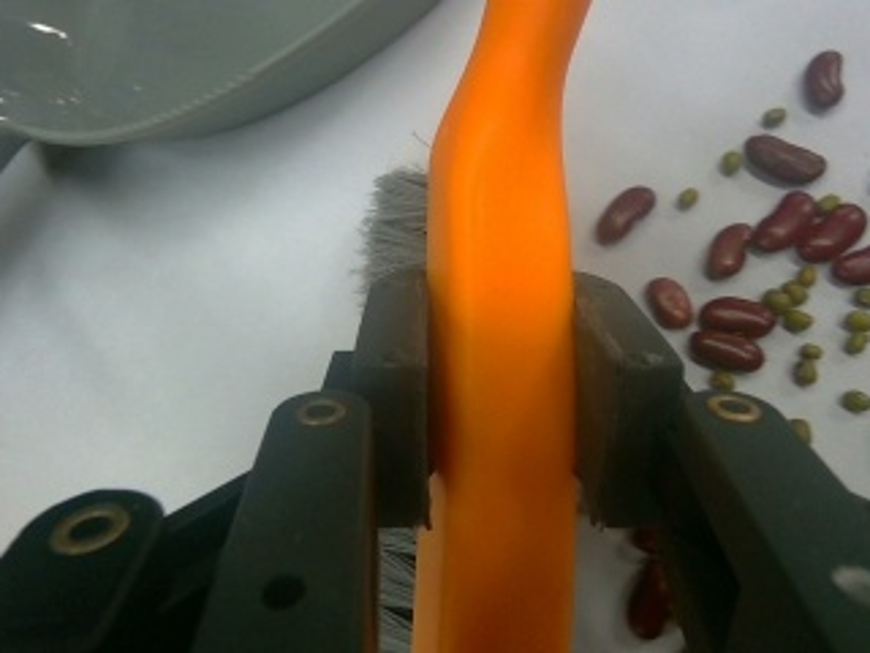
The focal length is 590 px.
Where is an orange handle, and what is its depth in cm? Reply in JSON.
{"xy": [493, 553], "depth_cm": 8.5}
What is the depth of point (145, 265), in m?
0.189
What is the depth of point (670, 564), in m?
0.072
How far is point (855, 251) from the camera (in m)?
0.129
